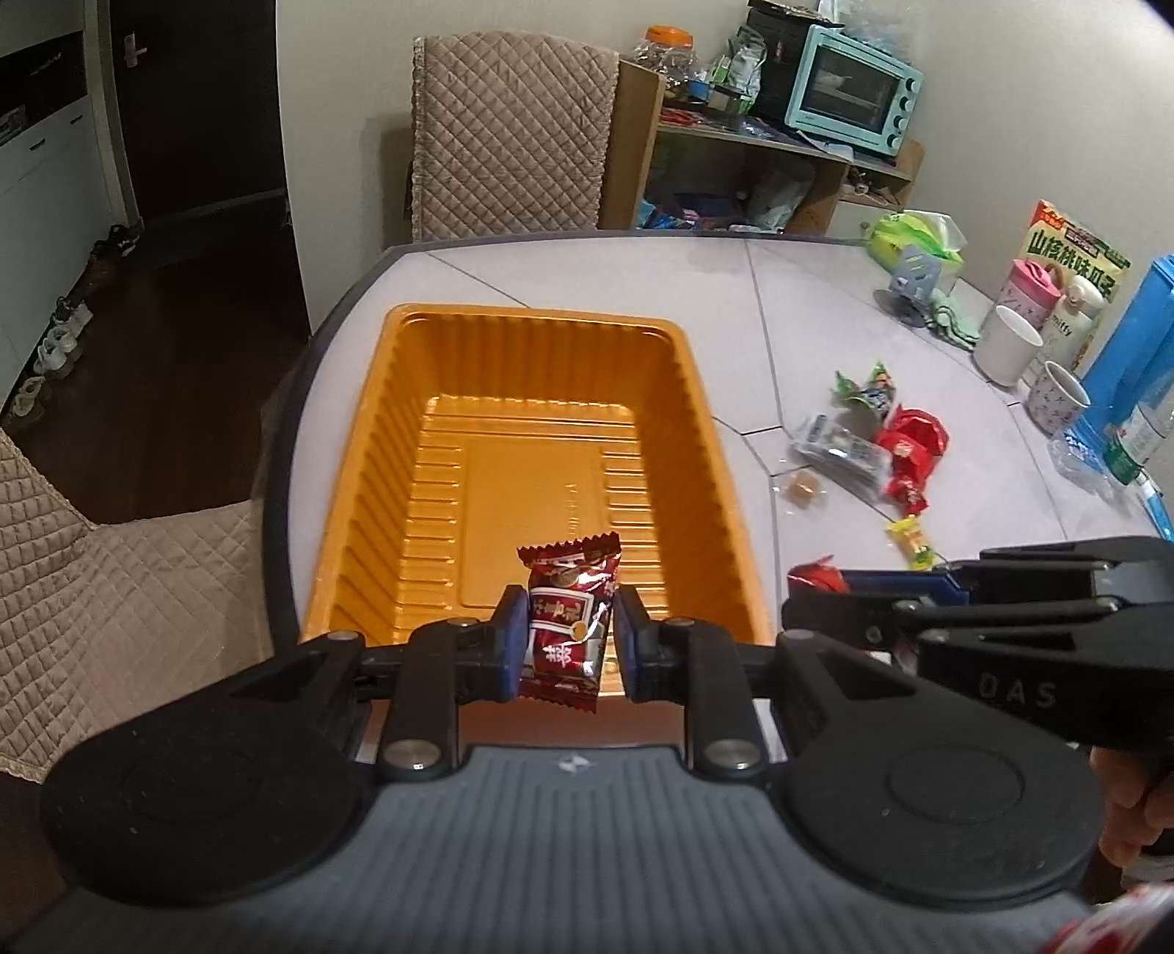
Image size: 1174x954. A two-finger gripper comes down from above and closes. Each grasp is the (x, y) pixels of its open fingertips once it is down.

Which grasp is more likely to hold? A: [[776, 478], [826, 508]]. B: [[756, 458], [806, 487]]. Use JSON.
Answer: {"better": "A", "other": "finger_hits_object"}

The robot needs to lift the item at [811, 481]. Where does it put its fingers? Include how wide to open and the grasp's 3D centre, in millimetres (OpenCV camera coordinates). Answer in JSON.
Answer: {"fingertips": [[779, 477], [824, 506]], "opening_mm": 42, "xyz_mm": [175, 22, 392]}

